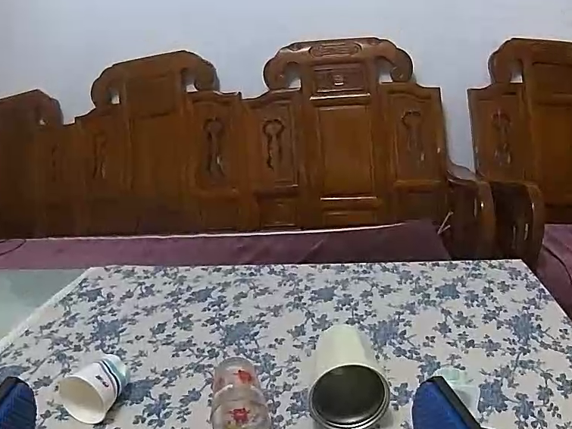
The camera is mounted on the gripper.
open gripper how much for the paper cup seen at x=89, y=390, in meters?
0.062m

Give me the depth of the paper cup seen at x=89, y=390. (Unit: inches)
21.1in

